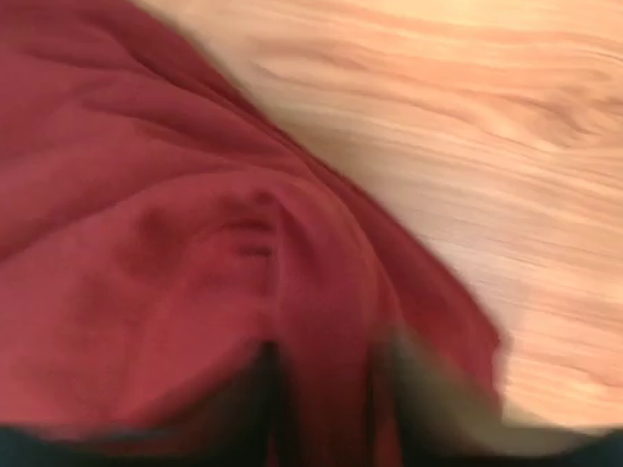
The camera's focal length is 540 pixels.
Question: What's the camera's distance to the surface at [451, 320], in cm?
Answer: 23.8

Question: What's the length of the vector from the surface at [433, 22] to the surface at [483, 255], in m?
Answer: 0.106

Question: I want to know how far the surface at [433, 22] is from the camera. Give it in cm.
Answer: 23.6

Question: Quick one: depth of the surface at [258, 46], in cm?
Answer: 24.6

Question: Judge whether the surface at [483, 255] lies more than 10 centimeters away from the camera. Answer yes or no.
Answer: Yes.

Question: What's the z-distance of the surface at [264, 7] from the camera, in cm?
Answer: 24.3

